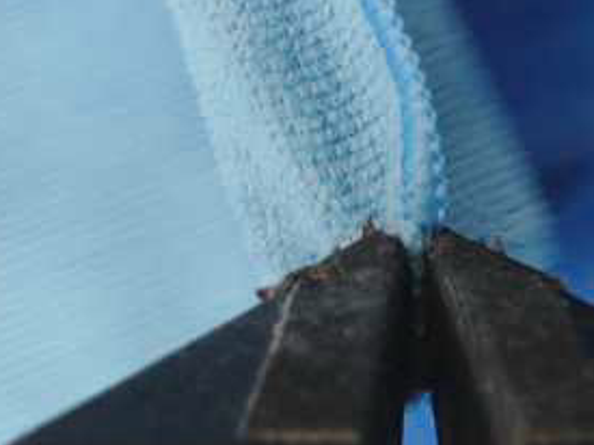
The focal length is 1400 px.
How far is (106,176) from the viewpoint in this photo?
20.9cm

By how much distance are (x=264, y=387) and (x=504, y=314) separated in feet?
0.081

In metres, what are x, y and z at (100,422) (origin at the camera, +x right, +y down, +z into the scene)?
(-0.013, 0.013, 0.093)

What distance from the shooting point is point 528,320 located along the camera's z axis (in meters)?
0.112

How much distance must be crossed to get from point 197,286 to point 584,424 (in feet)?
0.407

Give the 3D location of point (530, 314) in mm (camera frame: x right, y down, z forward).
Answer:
(19, 7, 114)

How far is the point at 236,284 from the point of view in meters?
0.208

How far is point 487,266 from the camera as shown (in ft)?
0.431

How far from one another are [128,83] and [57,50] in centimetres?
1.2

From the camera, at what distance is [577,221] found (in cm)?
21.1

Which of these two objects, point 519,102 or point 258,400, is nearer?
point 258,400

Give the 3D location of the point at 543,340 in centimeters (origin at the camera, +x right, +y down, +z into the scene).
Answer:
(1.9, 0.9, 10.7)

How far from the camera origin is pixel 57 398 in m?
0.208

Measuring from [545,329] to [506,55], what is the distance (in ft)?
0.358

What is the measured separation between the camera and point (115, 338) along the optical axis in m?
0.208

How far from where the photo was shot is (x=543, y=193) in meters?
0.211

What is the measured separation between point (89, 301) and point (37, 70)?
0.035 metres

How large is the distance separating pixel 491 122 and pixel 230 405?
12.4 centimetres

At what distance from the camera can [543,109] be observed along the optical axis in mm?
212
